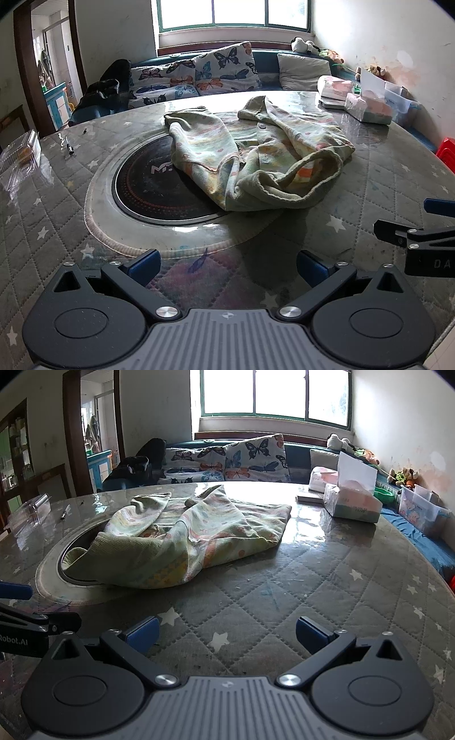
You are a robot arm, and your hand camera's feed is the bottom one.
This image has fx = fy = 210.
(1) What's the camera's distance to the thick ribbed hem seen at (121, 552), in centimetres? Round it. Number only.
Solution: 17
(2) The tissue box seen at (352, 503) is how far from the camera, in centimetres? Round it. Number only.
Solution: 37
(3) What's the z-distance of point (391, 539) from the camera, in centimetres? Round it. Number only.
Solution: 34
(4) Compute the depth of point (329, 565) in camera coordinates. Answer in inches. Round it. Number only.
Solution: 11
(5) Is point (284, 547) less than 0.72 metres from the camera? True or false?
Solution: true
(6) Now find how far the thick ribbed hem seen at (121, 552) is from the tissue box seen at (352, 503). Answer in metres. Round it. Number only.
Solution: 0.42
